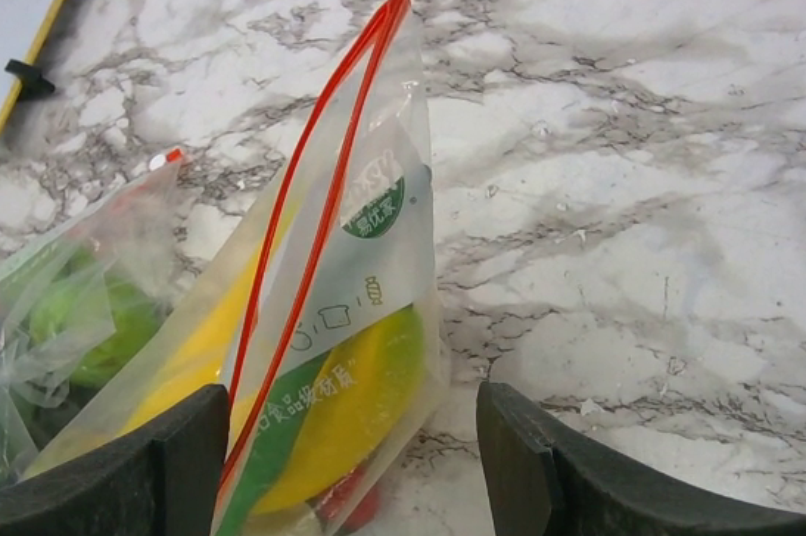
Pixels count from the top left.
Of the bag at (62, 312) and the red zip strip at (397, 6), the fingers are closer to the red zip strip.
